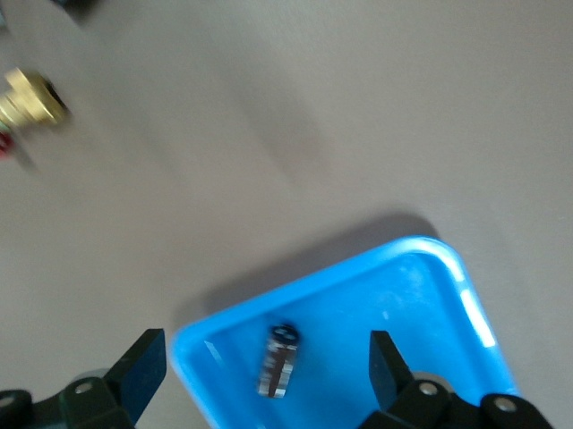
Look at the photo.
required jaw opening for the electrolytic capacitor at (283, 340) (inches)	1.0
the electrolytic capacitor at (283, 340) length (inches)	2.6
the electrolytic capacitor at (283, 340) z-depth (inches)	11.8
